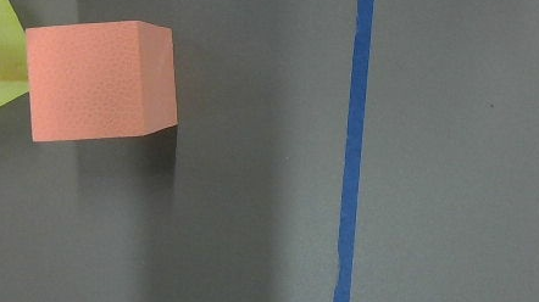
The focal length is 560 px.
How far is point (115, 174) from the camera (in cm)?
35.9
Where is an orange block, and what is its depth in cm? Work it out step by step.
Position in the image: (100, 80)
Endpoints: (28, 85), (174, 76)
Span in the image = √((174 - 28)² + (85 - 76)²) = 146 px
Physical span ≈ 8.1 cm
Depth = focal length · physical span / span in the image = 560 · 8.1 / 146 = 31.1 cm
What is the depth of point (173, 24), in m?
0.353
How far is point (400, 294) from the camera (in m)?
0.351
